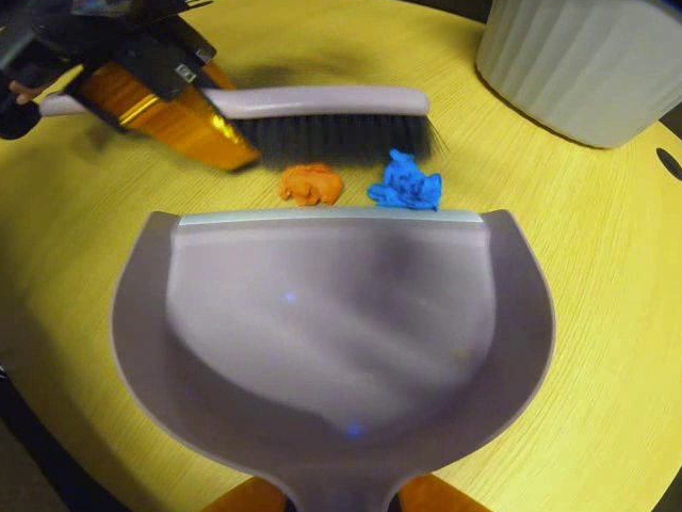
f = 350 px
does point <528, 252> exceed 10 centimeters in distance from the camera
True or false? true
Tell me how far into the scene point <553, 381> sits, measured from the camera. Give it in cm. 16.7 centimeters
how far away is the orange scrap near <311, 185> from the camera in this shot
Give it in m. 0.210 meters
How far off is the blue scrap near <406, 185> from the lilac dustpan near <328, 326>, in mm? 104 millimeters
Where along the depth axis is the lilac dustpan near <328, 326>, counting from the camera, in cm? 16.3 centimeters
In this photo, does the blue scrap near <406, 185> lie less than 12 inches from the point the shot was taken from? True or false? true
